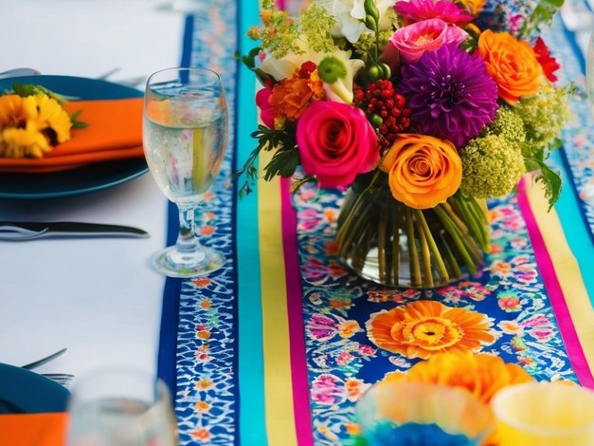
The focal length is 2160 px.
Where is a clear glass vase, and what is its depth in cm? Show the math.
Pixel: (410, 238)
Endpoints: (336, 231), (488, 245)
Apparent size = sqrt((488 - 336)**2 + (245 - 231)**2) = 153 px
Actual size ~ 13.9 cm
Depth = focal length * actual size / apparent size = 2160 * 13.9 / 153 = 196.2 cm
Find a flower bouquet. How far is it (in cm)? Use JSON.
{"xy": [406, 110], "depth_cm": 185.5}
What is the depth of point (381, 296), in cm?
196.0
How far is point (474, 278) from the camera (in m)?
2.00
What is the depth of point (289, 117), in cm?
185.6
